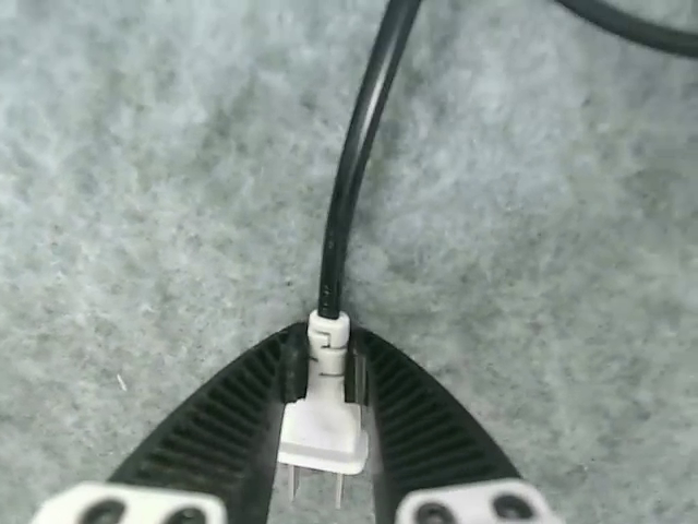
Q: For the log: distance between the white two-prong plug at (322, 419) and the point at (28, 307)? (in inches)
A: 2.9 inches
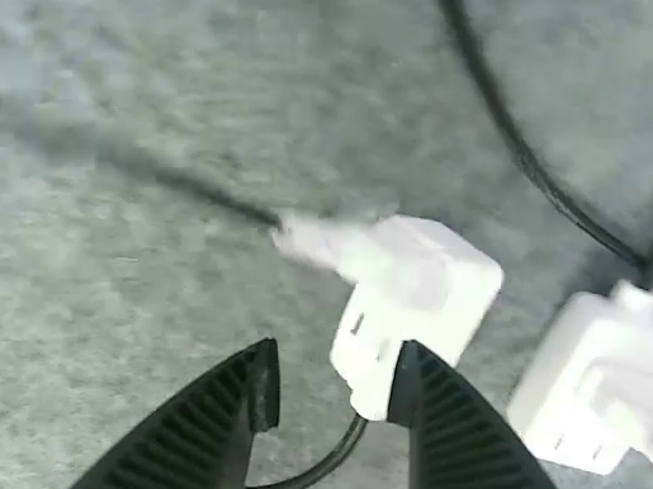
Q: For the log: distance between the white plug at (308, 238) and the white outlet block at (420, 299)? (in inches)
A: 1.5 inches
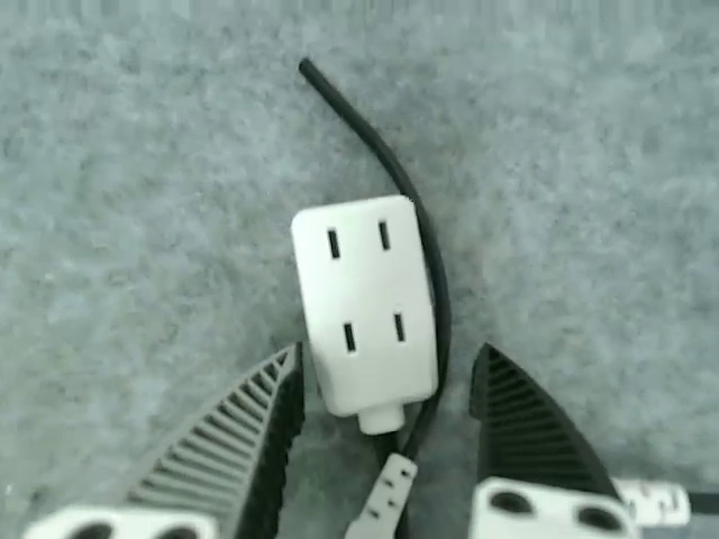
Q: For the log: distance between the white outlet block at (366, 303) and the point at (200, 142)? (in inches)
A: 2.8 inches
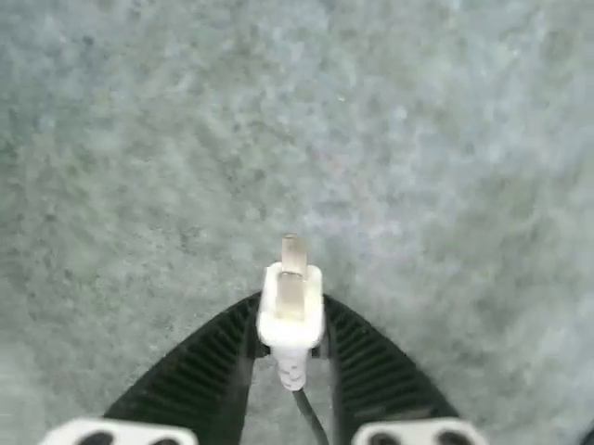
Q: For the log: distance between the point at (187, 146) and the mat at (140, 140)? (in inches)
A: 0.6 inches
